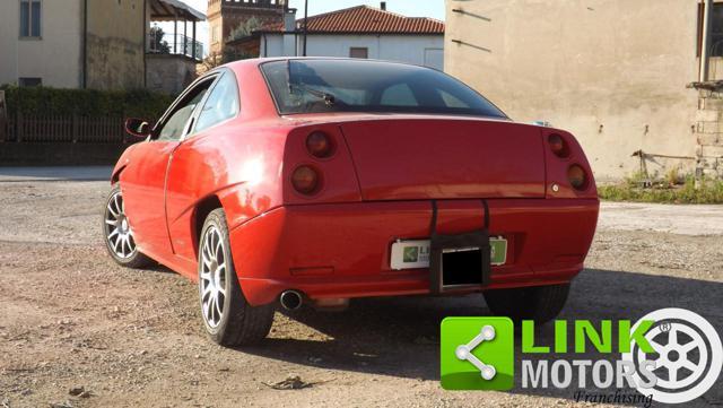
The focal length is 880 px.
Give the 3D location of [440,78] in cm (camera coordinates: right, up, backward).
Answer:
(45, 72, -501)

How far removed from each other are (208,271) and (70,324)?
0.90m

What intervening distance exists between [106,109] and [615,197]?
67.0ft

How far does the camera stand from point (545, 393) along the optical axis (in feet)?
11.5

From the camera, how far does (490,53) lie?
89.9 ft

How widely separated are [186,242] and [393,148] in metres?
1.51

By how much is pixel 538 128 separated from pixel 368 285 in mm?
1165

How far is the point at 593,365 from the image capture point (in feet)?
12.8

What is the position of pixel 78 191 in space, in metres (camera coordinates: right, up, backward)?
(-4.96, 0.22, -15.36)

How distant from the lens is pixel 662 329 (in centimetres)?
455

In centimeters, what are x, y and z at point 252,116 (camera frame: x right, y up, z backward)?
(-54, 43, -433)

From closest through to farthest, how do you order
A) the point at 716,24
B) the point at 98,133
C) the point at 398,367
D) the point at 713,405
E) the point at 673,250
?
the point at 713,405 < the point at 398,367 < the point at 673,250 < the point at 716,24 < the point at 98,133

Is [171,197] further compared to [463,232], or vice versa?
[171,197]

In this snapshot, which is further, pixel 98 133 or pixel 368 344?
pixel 98 133

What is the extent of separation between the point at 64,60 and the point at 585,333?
32.3m

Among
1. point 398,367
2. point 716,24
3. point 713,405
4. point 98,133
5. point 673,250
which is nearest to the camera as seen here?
point 713,405

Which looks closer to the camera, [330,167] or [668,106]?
[330,167]

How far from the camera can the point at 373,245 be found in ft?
12.5

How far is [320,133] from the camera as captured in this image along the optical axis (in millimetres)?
3844

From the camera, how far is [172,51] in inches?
1690

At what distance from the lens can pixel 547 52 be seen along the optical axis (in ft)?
85.1

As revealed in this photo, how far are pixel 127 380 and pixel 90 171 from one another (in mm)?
22559

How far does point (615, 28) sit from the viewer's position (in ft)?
80.0
